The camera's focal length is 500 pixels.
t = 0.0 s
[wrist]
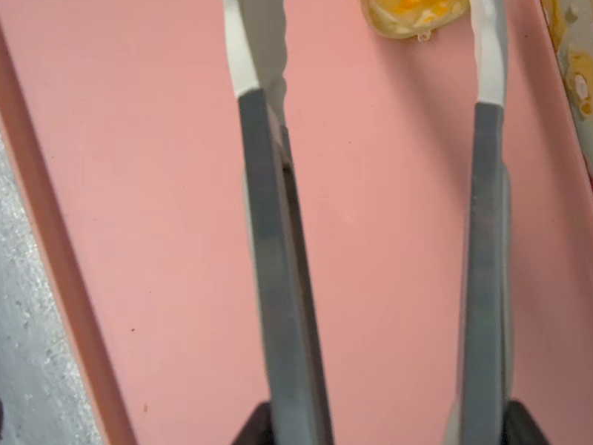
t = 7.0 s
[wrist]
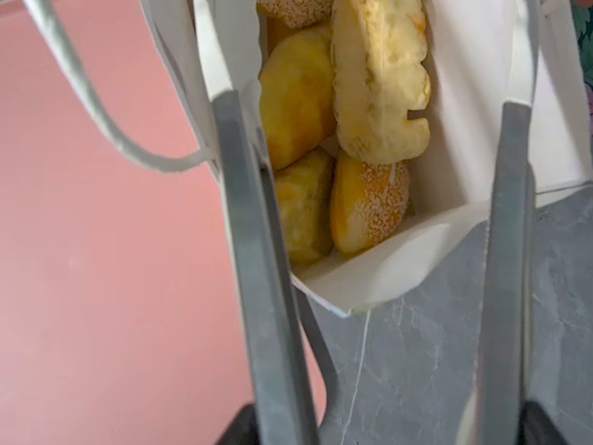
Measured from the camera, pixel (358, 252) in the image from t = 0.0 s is 26.8 cm away.
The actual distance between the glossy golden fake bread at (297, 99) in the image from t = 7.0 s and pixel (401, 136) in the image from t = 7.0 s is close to 7.1 cm.
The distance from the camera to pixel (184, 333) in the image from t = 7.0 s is 41.8 cm.
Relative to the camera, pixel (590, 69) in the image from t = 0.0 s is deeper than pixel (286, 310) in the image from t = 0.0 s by 13.8 cm.
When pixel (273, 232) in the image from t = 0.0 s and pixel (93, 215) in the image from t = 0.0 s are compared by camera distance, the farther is pixel (93, 215) in the image from t = 0.0 s.
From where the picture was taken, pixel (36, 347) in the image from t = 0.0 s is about 26.9 cm away.
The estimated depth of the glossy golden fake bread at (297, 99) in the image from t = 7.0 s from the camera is 31.3 cm.
